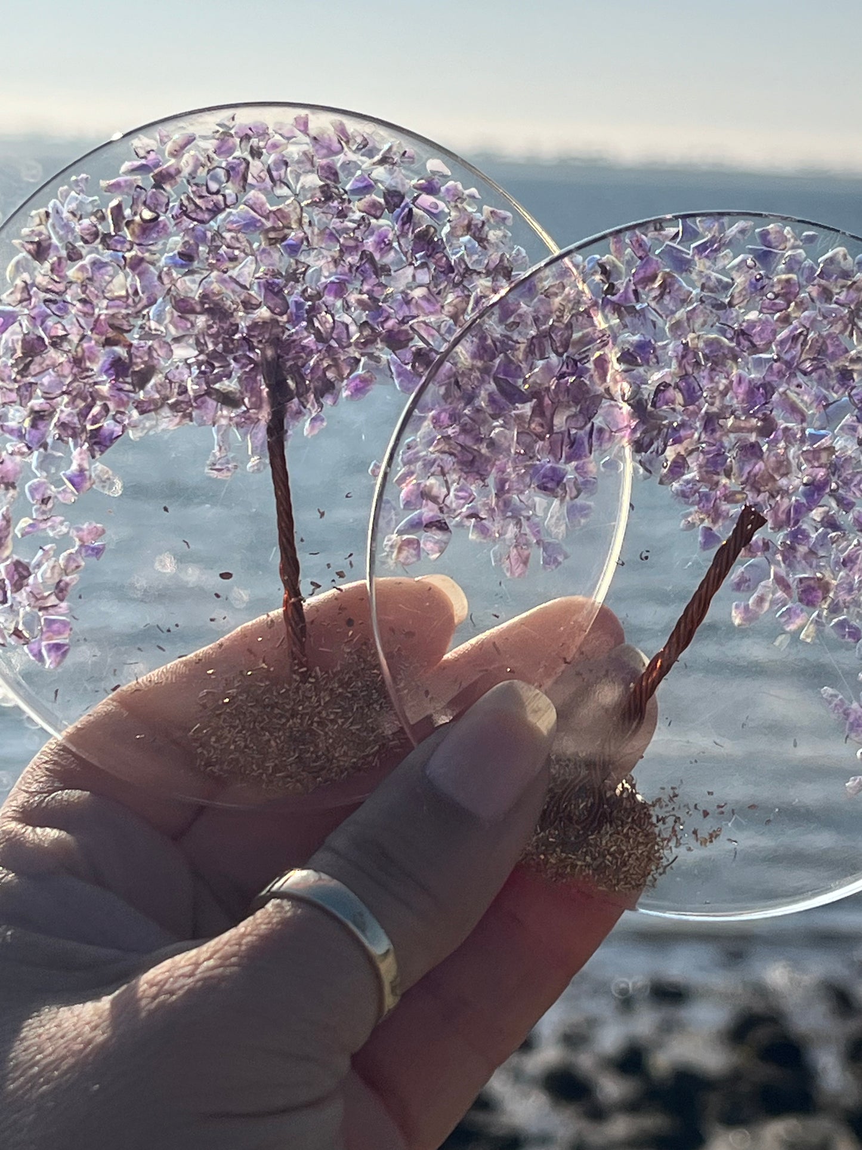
distance from the silver ring at pixel x=347, y=918 to the twisted copper wire at pixel x=642, y=689 - 53 mm
farther from lens, the silver ring or pixel x=114, y=765 - pixel x=114, y=765
viewer distance to the twisted copper wire at pixel x=642, y=689 - 226 mm
pixel x=210, y=198 camera range - 234 mm
viewer distance to pixel x=708, y=727 - 227 mm
pixel x=89, y=179 camera range - 241 mm
